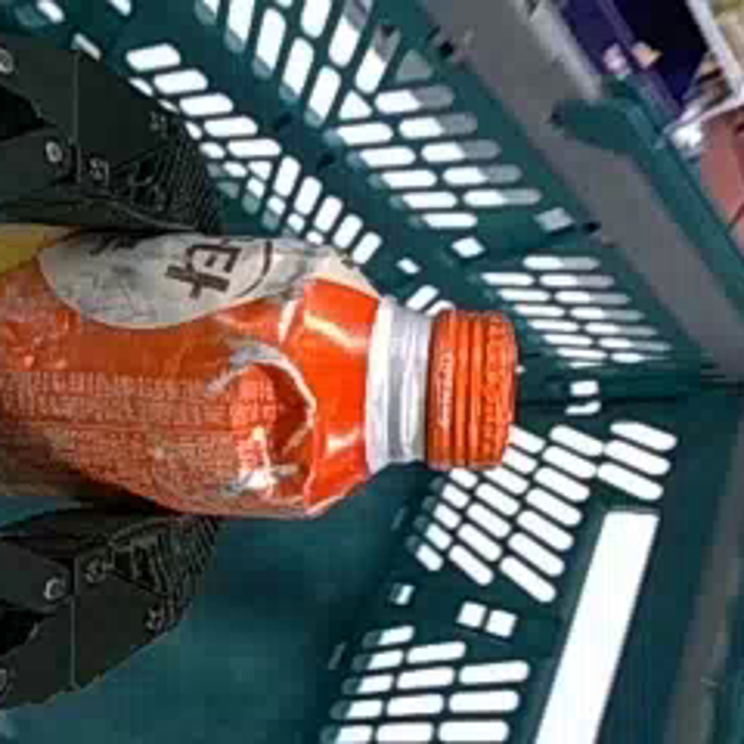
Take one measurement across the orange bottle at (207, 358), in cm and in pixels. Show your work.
Real size: about 6.5 cm
Endpoints: (199, 511), (215, 236)
Apparent size = sqrt((215 - 199)^2 + (511 - 236)^2) = 275 px
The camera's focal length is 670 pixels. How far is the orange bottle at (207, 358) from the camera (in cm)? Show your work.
Distance = focal length * real size / apparent size = 670 * 6.5 / 275 = 15.8 cm
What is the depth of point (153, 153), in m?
0.15
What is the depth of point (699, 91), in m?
1.73
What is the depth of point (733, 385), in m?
0.32
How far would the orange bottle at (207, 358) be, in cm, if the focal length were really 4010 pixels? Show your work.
Distance = focal length * real size / apparent size = 4010 * 6.5 / 275 = 94.8 cm
